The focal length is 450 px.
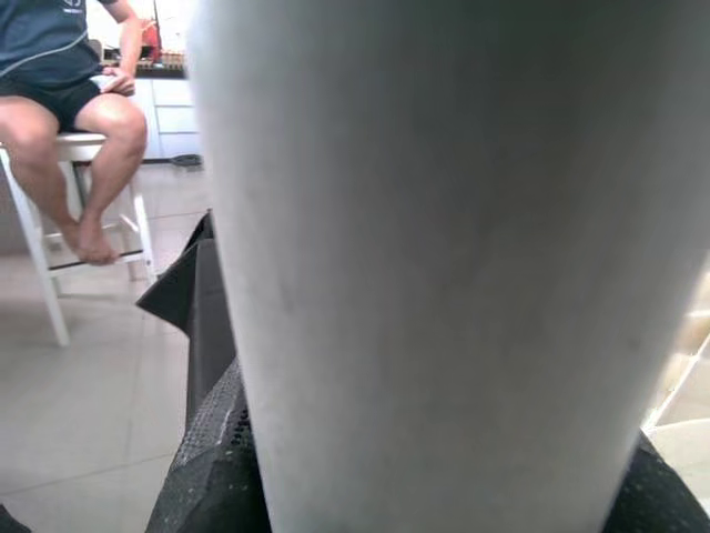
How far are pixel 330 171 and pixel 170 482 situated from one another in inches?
1.89

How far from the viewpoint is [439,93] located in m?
0.042

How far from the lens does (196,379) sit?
362mm

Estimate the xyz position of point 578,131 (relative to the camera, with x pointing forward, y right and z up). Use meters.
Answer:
(0.042, 0.021, 0.012)

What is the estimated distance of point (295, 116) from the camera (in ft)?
0.150

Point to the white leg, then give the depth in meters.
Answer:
[444,268], 0.048 meters

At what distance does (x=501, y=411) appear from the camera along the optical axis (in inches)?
2.12

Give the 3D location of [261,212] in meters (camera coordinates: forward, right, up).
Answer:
(0.052, -0.011, 0.006)

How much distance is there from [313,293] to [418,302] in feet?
0.040

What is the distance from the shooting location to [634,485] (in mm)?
64

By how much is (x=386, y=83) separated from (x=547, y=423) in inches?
1.72

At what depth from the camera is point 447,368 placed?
5.2cm

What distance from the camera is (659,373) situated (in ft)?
0.191

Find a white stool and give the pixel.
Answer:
(42, 263)

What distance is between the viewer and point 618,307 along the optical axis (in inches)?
1.95
